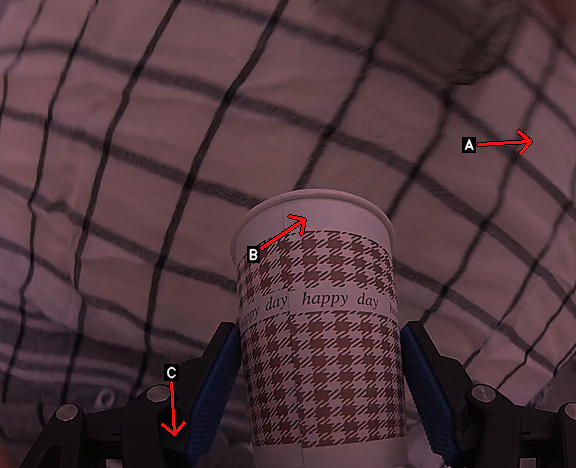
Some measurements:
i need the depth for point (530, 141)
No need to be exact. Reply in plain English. It's roughly 17 cm from the lens.
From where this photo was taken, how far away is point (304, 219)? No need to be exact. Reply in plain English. Approximately 11 cm.
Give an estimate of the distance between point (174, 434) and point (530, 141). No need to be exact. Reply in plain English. Approximately 24 cm.
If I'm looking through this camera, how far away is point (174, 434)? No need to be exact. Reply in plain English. It's about 7 cm away.
